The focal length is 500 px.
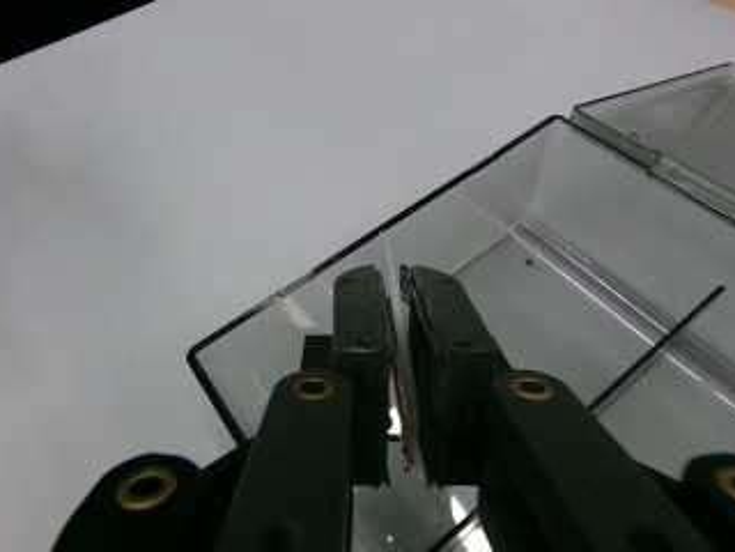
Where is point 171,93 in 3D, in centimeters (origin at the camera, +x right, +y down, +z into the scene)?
(-9.9, -9.2, 24.7)

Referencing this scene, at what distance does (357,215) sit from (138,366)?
0.306ft

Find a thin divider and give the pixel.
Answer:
(391,270)

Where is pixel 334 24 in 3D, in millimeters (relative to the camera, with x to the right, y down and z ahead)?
(-18, -138, 273)

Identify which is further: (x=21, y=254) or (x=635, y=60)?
(x=635, y=60)

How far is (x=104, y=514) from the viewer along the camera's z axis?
51 millimetres

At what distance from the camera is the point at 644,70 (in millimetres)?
230

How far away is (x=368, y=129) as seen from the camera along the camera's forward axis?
8.62 inches

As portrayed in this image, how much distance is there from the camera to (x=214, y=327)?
0.166 meters

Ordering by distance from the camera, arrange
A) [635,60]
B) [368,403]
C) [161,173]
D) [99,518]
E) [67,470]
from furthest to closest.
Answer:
1. [635,60]
2. [161,173]
3. [67,470]
4. [368,403]
5. [99,518]

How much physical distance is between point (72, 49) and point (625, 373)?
321 millimetres

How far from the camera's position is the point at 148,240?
0.191 m

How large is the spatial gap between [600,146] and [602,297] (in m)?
0.048

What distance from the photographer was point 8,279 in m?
0.184

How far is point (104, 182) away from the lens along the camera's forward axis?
8.34 inches

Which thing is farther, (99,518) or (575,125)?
(575,125)

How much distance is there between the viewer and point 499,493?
0.068 metres

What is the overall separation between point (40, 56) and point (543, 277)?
0.981ft
